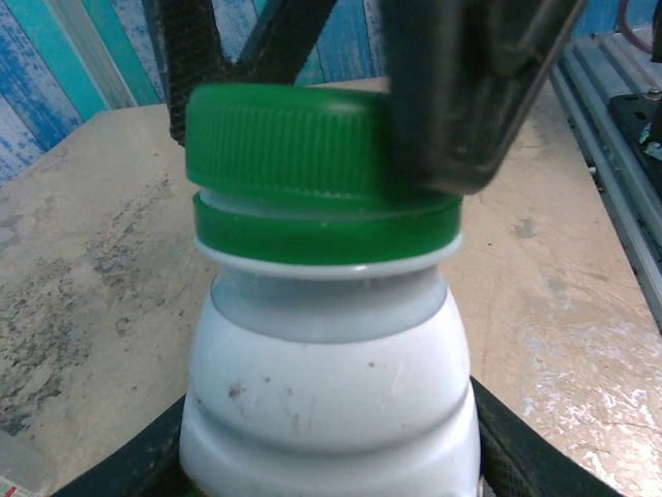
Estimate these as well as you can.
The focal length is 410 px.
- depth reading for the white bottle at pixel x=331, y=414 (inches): 2
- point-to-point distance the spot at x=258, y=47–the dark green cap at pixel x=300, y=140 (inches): 2
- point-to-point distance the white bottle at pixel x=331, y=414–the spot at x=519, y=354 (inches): 8
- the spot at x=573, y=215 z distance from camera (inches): 12
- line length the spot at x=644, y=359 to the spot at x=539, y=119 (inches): 11
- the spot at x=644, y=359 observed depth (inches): 8
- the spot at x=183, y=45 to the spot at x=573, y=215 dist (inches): 12
